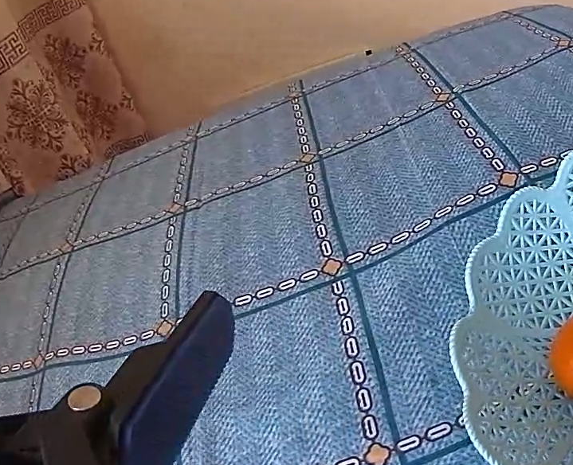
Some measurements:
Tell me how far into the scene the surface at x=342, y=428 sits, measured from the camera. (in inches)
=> I'd say 9.4 inches.
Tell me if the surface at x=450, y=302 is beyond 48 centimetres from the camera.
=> No
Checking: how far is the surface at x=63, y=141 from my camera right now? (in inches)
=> Somewhere near 31.9 inches.
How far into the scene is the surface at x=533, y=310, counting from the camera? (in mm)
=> Roughly 213 millimetres.
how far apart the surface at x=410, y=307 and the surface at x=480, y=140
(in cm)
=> Around 14.3 centimetres.
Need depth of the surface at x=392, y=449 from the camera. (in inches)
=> 8.6 inches from the camera.
